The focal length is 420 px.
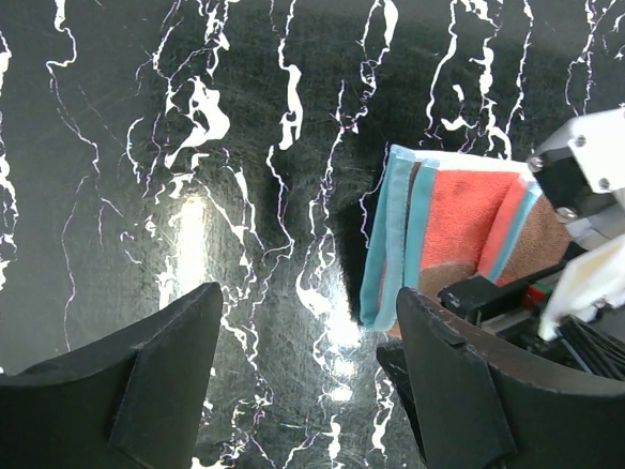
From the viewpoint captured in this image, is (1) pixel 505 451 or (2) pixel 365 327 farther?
(2) pixel 365 327

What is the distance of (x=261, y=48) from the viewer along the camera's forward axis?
0.855ft

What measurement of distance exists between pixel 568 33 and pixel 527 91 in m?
0.046

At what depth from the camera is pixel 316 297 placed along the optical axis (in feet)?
0.936

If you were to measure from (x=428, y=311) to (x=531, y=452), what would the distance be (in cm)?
5.6

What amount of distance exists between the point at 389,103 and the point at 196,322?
20.6 cm

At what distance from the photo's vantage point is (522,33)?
27.4 cm

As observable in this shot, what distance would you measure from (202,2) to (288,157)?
0.106 m

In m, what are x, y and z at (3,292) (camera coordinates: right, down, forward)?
(-0.199, 0.038, 0.266)

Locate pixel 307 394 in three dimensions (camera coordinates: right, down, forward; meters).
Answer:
(-0.003, 0.114, 0.295)

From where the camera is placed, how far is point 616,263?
159 millimetres

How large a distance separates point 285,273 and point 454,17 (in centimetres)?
19.9

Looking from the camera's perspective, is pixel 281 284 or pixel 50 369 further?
pixel 281 284

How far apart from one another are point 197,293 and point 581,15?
1.006ft

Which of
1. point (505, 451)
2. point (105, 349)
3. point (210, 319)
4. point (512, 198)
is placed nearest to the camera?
point (505, 451)

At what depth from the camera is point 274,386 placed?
0.292m

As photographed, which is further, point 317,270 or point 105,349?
point 317,270

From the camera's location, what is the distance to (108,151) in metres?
0.261

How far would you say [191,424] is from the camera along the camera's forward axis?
11.5 centimetres

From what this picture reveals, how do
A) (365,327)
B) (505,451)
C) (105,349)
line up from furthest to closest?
(365,327) > (105,349) > (505,451)

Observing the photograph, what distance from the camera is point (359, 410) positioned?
30.0cm

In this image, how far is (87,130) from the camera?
0.845ft

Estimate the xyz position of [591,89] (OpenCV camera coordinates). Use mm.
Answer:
(190, -99, 283)
